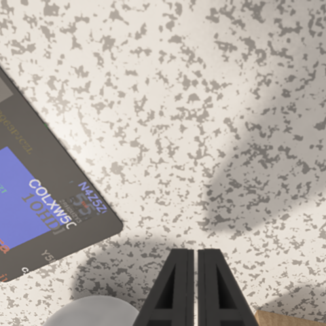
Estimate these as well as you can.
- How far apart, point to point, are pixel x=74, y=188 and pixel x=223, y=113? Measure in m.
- About 0.051 m, straight-line.
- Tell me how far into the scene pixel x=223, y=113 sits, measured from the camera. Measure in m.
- Roughly 0.102 m from the viewpoint.
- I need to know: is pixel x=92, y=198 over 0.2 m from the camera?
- No.
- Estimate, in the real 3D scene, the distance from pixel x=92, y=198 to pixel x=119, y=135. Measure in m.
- Just about 0.024 m.
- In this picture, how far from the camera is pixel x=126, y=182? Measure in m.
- Roughly 0.115 m.
